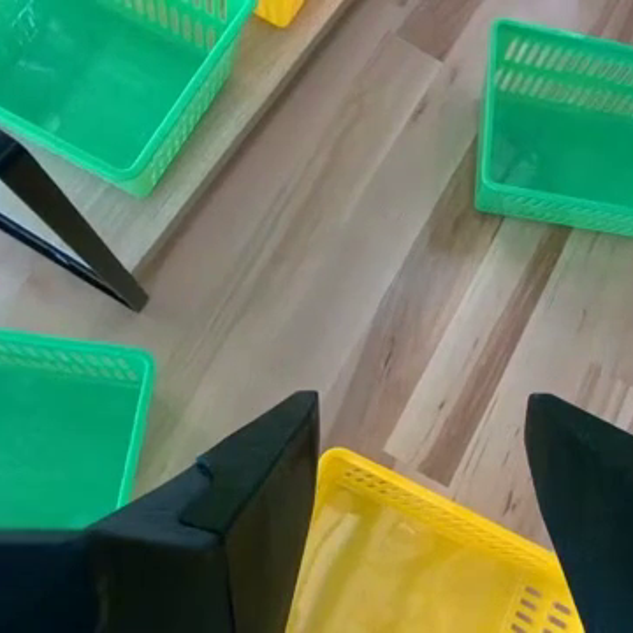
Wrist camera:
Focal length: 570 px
What's the left-right and up-down distance between where the gripper is pointing and the green basket at 602,108?
A: left 0.141 metres; up 0.061 metres
B: left 0.141 metres; down 0.061 metres
C: right 0.141 metres; down 0.061 metres
D: right 0.141 metres; up 0.061 metres
-> D
How far must the end effector move forward until its tips are level with the green basket at 602,108?
A: 0.068 metres
B: 0.324 metres
C: 0.148 metres
-> B
